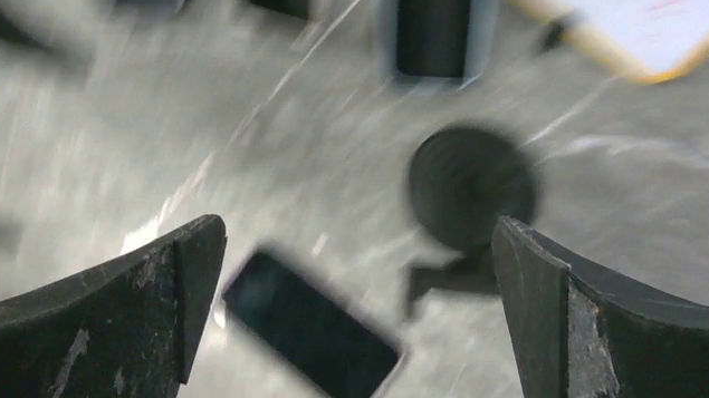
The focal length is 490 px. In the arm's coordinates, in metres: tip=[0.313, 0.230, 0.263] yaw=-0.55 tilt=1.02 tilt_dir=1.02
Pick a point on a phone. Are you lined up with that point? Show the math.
Phone: pixel (317, 333)
Going straight down, the gripper lands at: (373, 232)
Gap right in the image ~ -0.046 m
Gap up in the image ~ -0.081 m
Image right, in the arm's axes = (cos(yaw), sin(yaw)) = (cos(-0.55), sin(-0.55)) = (0.853, -0.523)
Image up, in the arm's axes = (-sin(yaw), cos(yaw)) = (0.523, 0.853)
Move = gap right * image right + gap up * image up = -0.046 * (0.853, -0.523) + (-0.081) * (0.523, 0.853) = (-0.082, -0.045) m
Target = tip + move = (0.313, 0.230) + (-0.082, -0.045) = (0.231, 0.185) m
Length of the move = sqrt((-0.082)**2 + (-0.045)**2) = 0.094 m
Lined up (within 0.02 m)? 0.094 >= 0.02, so no
